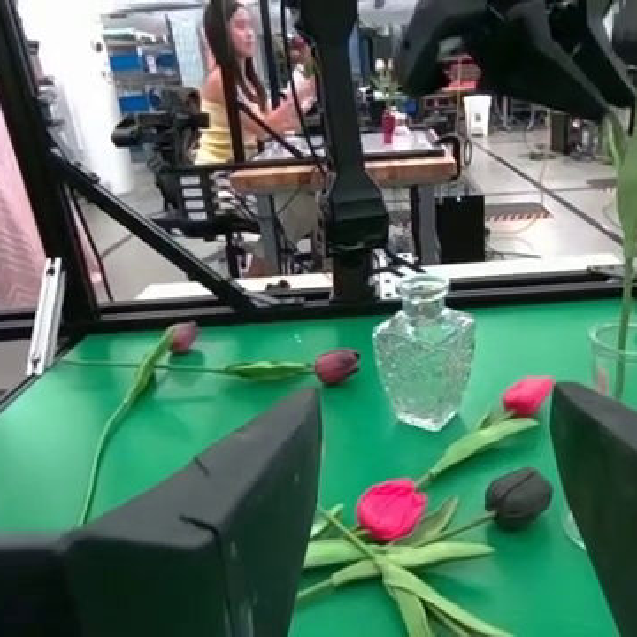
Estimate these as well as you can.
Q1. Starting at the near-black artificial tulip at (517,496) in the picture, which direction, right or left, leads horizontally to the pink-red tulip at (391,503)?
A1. left

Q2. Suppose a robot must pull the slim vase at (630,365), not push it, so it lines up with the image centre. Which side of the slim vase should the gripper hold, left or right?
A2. left

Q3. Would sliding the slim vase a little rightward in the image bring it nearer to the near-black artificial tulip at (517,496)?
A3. no

